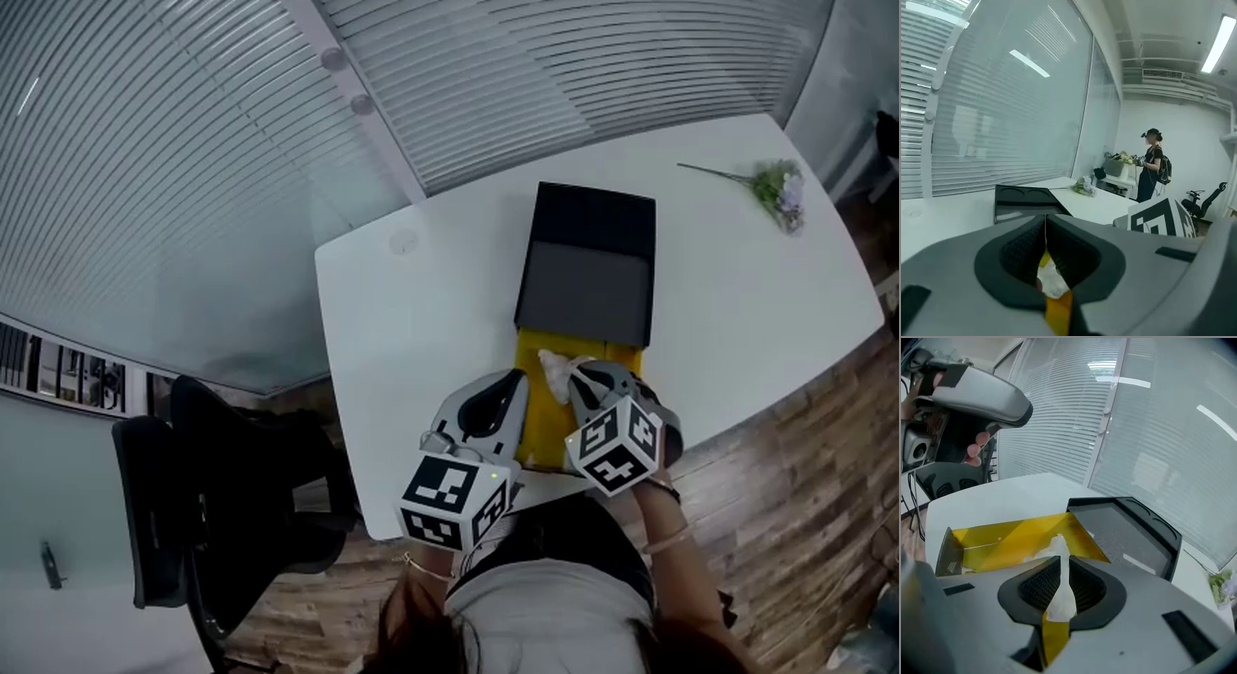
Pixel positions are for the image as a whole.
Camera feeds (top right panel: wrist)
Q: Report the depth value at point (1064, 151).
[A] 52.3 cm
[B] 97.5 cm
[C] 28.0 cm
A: B
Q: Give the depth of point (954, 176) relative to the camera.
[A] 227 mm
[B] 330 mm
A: B
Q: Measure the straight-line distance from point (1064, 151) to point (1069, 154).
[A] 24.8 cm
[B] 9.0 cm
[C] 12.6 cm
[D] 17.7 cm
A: B
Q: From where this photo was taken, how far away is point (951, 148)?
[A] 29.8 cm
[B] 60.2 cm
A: A
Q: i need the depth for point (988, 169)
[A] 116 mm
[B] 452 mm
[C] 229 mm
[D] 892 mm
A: B
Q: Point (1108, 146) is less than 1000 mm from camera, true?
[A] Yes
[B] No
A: B
